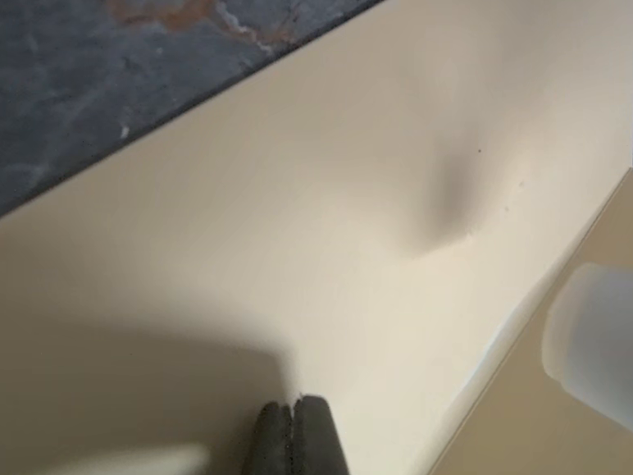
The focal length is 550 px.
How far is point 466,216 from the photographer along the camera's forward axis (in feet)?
0.448

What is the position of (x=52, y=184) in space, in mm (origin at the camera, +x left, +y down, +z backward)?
(32, -6, -65)

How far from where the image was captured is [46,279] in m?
0.068

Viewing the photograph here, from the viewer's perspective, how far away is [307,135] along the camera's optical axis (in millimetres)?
92

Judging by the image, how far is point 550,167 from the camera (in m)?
0.164

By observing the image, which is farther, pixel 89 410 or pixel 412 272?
pixel 412 272

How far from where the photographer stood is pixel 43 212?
0.214 feet

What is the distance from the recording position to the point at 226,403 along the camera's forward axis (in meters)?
0.095

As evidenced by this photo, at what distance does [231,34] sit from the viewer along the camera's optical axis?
77mm

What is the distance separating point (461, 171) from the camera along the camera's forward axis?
130 mm

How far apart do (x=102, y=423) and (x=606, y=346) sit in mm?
82

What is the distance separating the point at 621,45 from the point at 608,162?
0.039 metres

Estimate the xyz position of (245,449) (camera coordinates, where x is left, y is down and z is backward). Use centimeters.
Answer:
(1.2, 3.2, -10.1)

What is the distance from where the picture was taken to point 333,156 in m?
0.098

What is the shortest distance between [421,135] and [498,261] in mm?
52

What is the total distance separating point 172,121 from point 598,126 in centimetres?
16.2

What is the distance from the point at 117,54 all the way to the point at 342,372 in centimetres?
7.3

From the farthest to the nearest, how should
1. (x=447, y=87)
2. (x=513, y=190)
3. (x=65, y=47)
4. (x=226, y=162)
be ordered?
(x=513, y=190), (x=447, y=87), (x=226, y=162), (x=65, y=47)

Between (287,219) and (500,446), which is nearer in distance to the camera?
(287,219)

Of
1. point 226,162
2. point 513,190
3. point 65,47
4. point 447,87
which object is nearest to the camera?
point 65,47

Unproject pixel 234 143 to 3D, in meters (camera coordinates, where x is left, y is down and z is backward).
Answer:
(0.013, -0.014, -0.082)

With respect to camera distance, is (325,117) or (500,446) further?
(500,446)
